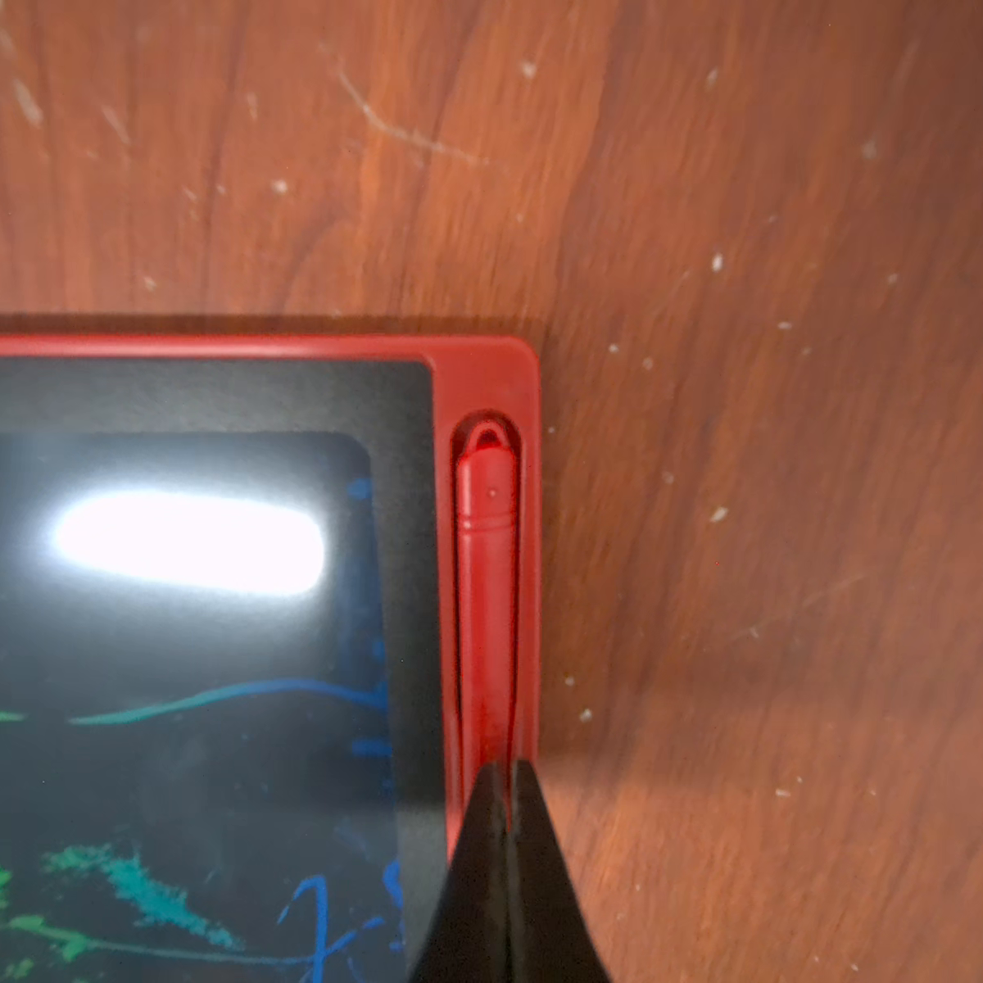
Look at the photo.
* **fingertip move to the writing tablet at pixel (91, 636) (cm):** 6.6 left, 3.0 up and 0.3 forward
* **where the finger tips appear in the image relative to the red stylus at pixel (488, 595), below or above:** below
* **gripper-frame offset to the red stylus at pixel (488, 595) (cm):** 0.5 left, 3.6 up and 0.6 forward
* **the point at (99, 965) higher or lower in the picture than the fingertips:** lower
